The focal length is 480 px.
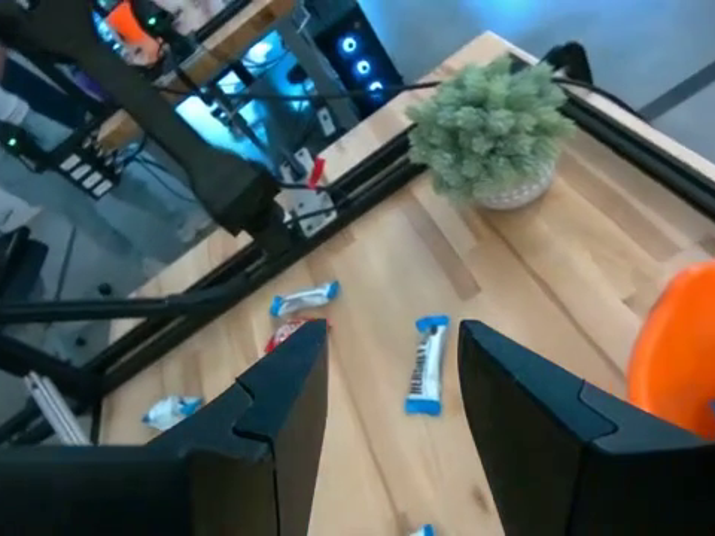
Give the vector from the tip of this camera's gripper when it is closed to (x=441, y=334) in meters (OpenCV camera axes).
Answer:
(0.067, 0.044, 0.341)

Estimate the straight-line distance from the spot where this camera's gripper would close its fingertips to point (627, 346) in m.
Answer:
0.334

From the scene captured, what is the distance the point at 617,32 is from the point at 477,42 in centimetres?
145.7

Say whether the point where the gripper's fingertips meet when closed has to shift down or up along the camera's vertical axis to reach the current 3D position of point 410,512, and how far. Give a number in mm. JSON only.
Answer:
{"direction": "down", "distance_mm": 181}

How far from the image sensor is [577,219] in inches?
18.10

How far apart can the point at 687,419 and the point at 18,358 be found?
70.9 centimetres

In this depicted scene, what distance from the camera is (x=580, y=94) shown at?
1.769 feet

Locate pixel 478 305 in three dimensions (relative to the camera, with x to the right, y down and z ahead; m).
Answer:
(0.117, 0.036, 0.466)

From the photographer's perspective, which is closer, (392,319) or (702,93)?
(392,319)

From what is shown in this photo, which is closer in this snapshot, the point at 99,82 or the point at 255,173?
the point at 99,82

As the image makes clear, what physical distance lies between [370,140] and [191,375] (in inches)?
16.27

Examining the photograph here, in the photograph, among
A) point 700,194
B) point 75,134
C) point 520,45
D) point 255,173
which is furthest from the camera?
point 520,45

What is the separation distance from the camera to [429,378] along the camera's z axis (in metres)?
0.434

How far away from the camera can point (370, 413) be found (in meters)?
0.463

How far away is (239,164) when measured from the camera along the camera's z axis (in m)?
0.547

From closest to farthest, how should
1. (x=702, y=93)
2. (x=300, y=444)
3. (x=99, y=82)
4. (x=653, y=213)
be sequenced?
1. (x=300, y=444)
2. (x=653, y=213)
3. (x=99, y=82)
4. (x=702, y=93)

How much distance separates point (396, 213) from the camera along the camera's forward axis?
23.53 inches

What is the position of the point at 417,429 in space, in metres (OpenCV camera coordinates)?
(0.053, 0.143, 0.428)

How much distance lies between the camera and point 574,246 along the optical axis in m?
0.446

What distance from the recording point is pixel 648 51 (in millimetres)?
1651

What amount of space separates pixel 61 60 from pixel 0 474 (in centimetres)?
55.2

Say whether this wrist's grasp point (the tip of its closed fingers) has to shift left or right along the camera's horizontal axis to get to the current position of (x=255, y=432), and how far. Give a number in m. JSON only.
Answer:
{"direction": "left", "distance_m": 0.024}

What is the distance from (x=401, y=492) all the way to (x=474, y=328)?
0.350m

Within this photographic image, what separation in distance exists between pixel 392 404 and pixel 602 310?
202 millimetres

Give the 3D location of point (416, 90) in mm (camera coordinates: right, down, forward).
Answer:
(89, -267, 726)

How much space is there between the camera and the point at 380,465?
0.428 meters

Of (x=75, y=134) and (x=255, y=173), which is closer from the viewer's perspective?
(x=255, y=173)
